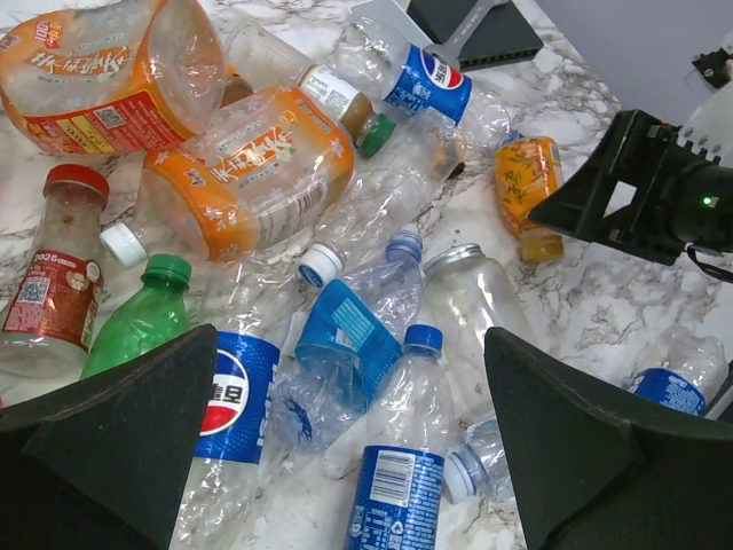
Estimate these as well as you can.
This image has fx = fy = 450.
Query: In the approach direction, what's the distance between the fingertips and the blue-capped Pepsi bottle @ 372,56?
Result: 34.9 cm
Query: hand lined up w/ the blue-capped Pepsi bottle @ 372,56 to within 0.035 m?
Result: no
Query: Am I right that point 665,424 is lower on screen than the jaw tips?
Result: yes
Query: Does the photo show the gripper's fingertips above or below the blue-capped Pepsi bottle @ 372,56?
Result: below
